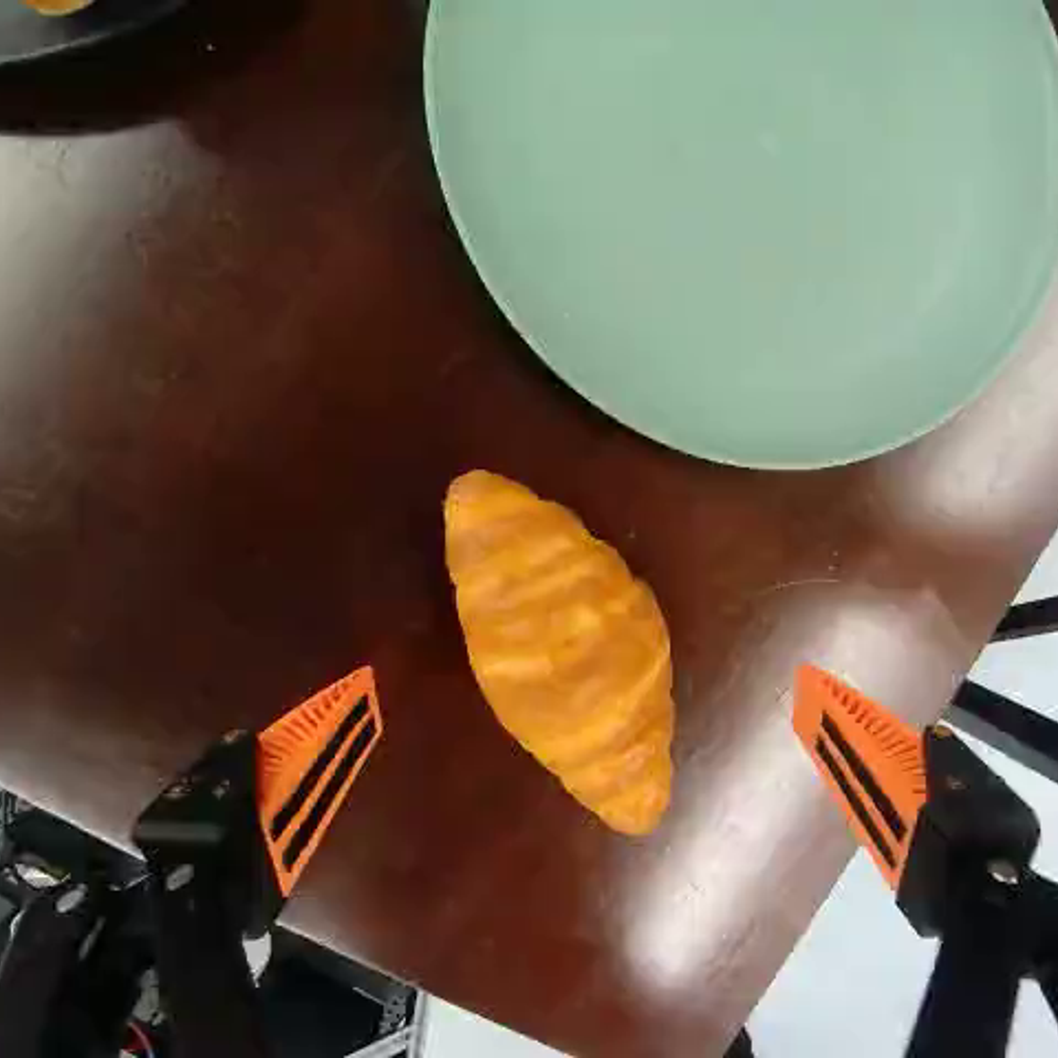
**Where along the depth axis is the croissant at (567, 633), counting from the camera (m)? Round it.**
0.16 m.

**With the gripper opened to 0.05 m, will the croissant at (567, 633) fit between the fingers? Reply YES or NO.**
NO.

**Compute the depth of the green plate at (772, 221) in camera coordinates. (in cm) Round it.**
20 cm.

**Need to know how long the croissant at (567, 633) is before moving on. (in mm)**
137 mm.

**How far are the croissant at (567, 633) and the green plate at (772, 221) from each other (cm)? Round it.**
18 cm.

